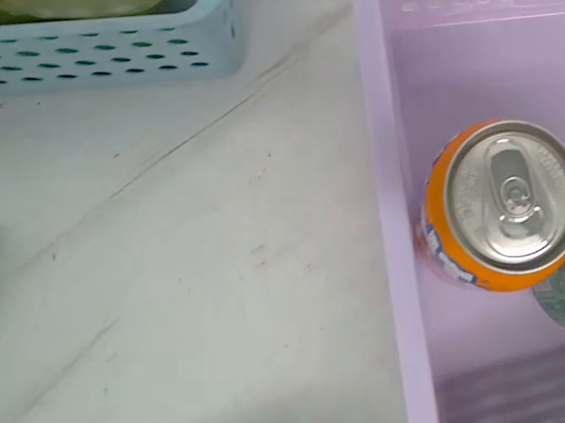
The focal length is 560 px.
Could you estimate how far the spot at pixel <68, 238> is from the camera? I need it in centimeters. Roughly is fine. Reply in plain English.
Depth: 34 cm.
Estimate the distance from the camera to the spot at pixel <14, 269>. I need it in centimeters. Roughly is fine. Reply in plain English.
Approximately 34 cm.
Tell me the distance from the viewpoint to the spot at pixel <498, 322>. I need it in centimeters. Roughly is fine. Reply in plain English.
30 cm.
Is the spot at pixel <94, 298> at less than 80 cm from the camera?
yes
